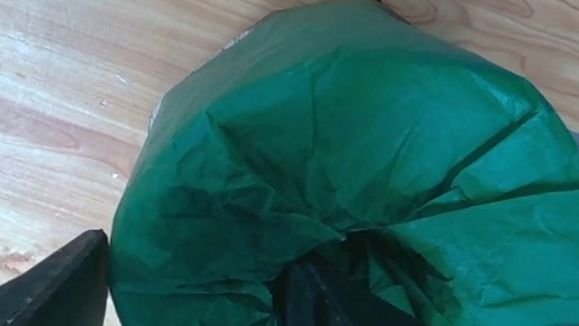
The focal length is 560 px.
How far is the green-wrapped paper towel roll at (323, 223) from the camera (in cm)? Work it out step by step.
True span ≈ 9.9 cm
Edge pixels: (123, 322), (554, 111)
Span in the image = sqrt((554 - 123)^2 + (322 - 111)^2) = 480 px
Depth = focal length * true span / span in the image = 560 * 9.9 / 480 = 11.6 cm
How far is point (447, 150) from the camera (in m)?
0.109
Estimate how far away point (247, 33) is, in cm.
21.2
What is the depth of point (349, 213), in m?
0.114
